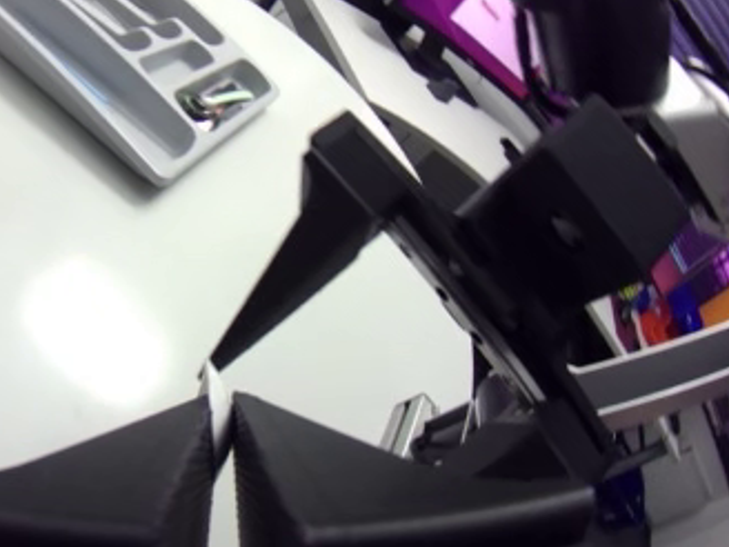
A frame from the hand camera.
In this image, the depth of pixel column 518, row 314 is roughly 16.1 cm.
A string stretched from pixel column 212, row 74 to pixel column 190, row 370 would measure 34.9 cm.
Relative to the camera, pixel column 190, row 370 sits at a depth of 35.4 cm.
The distance from the camera to pixel column 470, row 47 comes out to 125.2 cm.
For pixel column 212, row 74 versus pixel column 281, row 78, the deeper object is pixel column 281, row 78.
Of pixel column 127, row 316 and pixel column 327, row 370, the camera is farther from pixel column 327, row 370.
